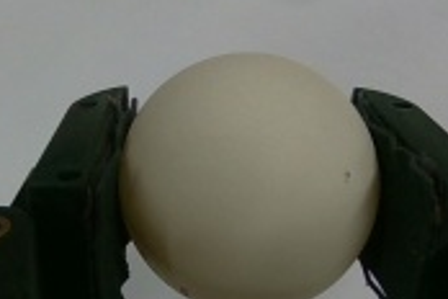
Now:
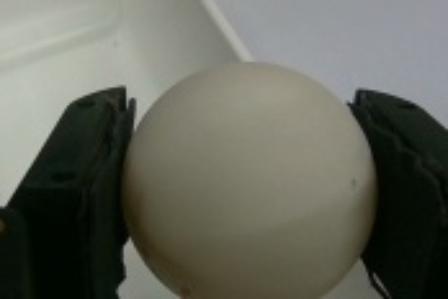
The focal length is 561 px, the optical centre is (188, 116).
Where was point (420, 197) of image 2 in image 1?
on the gripper
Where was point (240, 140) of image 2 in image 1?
moved
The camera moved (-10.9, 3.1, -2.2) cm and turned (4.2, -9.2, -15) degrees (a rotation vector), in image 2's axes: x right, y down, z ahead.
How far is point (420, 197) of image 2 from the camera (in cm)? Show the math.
Same point in image 1: it moves with the camera, so can't triangulate
Depth by eye ≈ 7.7 cm
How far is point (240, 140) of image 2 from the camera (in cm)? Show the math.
Same point in image 1: it moved, so can't triangulate
Depth by eye ≈ 8.2 cm
